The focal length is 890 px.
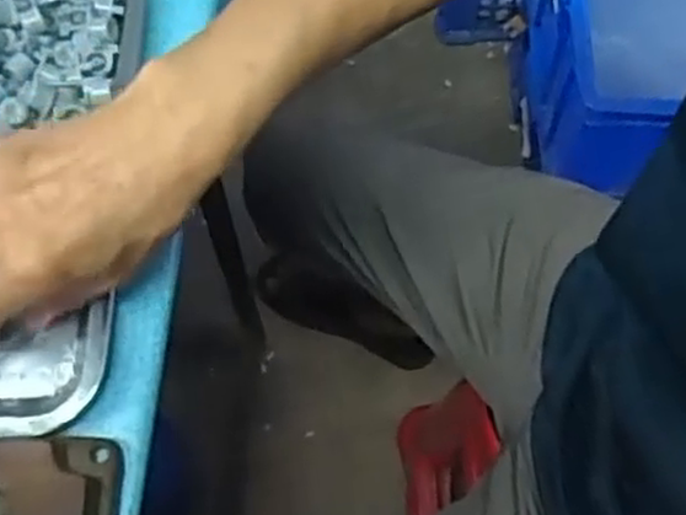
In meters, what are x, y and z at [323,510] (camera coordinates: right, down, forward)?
(-0.024, 0.326, 1.170)

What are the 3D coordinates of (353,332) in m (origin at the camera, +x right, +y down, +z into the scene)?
(0.014, 0.096, 1.155)

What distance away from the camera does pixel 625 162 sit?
0.862 metres

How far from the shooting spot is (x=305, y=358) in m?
1.212

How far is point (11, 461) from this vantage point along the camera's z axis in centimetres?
41.1

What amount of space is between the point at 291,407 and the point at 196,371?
0.136 metres

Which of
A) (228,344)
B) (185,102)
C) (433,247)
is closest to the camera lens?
(185,102)

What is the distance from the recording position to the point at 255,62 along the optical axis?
391 mm

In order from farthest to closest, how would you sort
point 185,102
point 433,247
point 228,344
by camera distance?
point 228,344 > point 433,247 > point 185,102

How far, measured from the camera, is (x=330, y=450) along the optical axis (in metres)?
1.191

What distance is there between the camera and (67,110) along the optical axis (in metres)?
0.494

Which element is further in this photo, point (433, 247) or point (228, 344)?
point (228, 344)

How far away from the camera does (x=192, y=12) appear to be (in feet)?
1.752

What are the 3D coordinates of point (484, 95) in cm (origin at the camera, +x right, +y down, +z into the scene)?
(22.4, -25.7, 139.0)

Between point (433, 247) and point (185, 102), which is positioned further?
point (433, 247)

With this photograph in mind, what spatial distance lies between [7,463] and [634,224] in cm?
31.3

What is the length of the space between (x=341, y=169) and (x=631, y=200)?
0.925ft

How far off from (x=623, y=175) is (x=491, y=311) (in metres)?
0.302

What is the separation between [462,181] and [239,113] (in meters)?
0.305

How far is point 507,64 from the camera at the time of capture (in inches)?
53.54

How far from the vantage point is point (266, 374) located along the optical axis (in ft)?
3.921

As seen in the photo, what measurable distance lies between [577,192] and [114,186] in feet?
1.249
